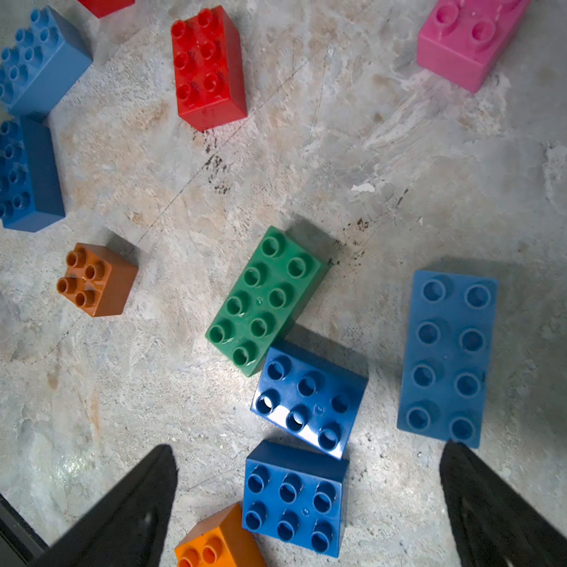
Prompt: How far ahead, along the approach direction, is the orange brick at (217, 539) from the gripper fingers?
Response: Around 0.025 meters

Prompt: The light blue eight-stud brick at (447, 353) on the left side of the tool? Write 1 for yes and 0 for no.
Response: 0

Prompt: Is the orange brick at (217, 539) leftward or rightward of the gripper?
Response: Left

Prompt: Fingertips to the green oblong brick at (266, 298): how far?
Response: Around 0.075 meters

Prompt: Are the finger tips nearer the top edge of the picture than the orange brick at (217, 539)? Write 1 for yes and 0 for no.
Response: 1

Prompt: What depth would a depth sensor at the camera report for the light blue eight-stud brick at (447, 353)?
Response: Around 0.130 meters

